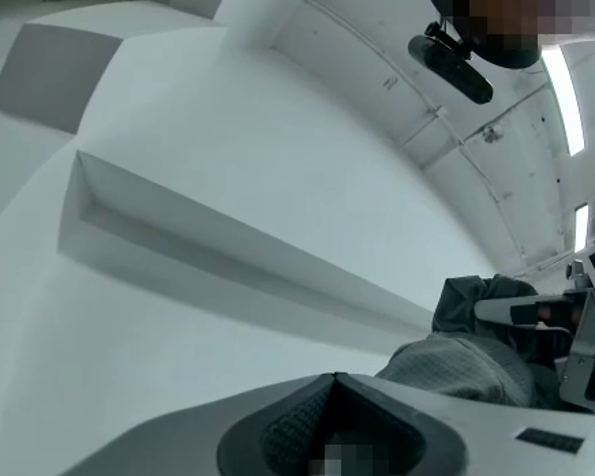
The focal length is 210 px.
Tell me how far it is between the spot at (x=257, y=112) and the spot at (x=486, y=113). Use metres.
approx. 1.930 m

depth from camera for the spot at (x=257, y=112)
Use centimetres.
approx. 67.0 cm

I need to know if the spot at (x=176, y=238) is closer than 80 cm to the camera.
yes

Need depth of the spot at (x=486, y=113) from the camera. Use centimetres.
approx. 125.0 cm

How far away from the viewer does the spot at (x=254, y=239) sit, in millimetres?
approx. 447 mm

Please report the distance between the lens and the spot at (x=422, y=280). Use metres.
approx. 0.676 m

